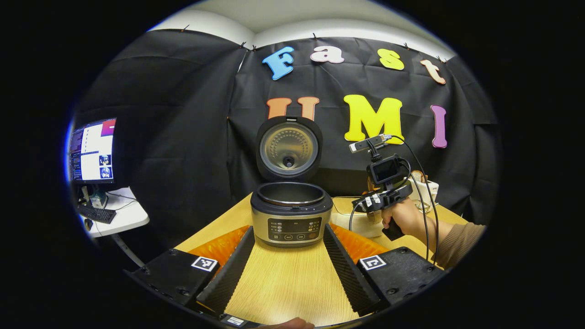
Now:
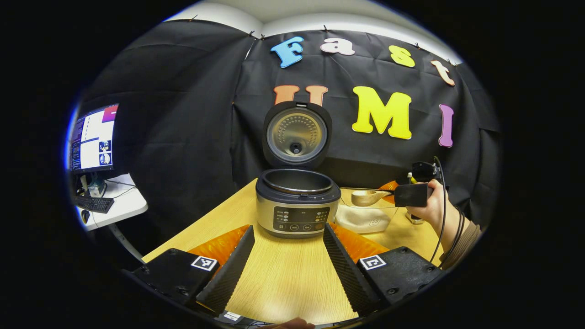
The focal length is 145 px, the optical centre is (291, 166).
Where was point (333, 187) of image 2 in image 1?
[325, 197]
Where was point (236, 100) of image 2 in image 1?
[231, 114]
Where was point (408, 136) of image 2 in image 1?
[401, 141]
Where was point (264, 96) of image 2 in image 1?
[258, 109]
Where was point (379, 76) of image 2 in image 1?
[369, 83]
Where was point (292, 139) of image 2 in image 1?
[285, 153]
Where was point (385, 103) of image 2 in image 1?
[375, 110]
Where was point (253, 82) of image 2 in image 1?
[246, 96]
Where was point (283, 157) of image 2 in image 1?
[276, 171]
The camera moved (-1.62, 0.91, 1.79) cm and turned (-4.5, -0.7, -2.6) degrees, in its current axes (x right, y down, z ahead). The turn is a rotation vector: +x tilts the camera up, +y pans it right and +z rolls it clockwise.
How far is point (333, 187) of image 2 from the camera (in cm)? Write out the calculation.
In image 1: (325, 197)
Lens distortion: too large to triangulate
Estimated depth ≈ 34.6 cm
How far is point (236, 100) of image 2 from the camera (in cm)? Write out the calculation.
In image 1: (231, 114)
Lens distortion: too large to triangulate
Estimated depth ≈ 77.8 cm
